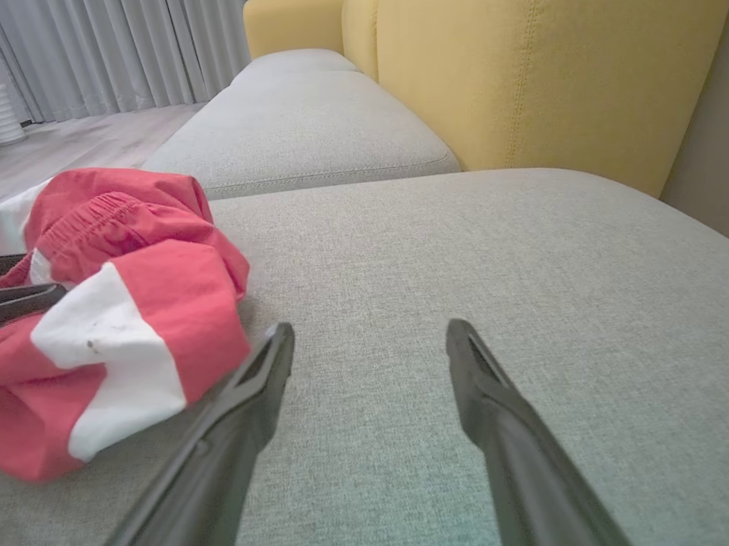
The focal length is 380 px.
depth from camera for point (x=310, y=425) -> It's 0.167 m away.
Does the gap between the lens and point (x=220, y=195) exceed 0.3 m? -> yes
Work out how far point (x=489, y=321) is from the camera's viewpoint. -> Looks like 0.216 m.
How far is point (x=447, y=156) beyond point (x=153, y=396) as seen from the camera? -> It's 0.494 m deeper.
Which is nearer to us in this shot, point (x=253, y=105) or point (x=52, y=55)? -> Point (x=253, y=105).
